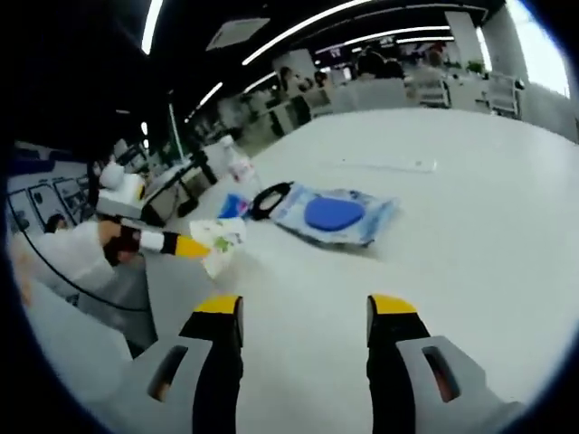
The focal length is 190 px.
Depth of the paper cup near (220, 240) from the viewer in cm? Roughly is fine. Tell me briefly. About 26 cm.
Depth of the spot at (276, 154) from the viewer in cm? Roughly is fine. Tell me briefly. About 74 cm.
Depth of the spot at (147, 250) from the viewer in cm? Roughly is fine. Tell me briefly. About 52 cm.
